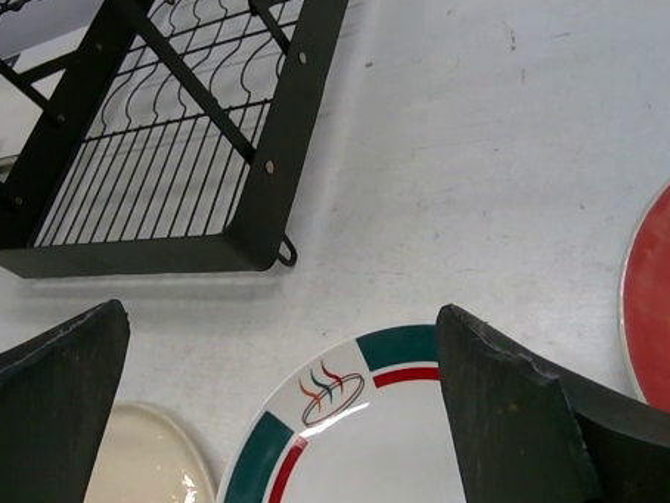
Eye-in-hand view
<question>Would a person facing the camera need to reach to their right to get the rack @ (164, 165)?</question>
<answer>Yes</answer>
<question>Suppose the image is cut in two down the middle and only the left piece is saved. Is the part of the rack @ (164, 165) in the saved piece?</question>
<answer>Yes</answer>
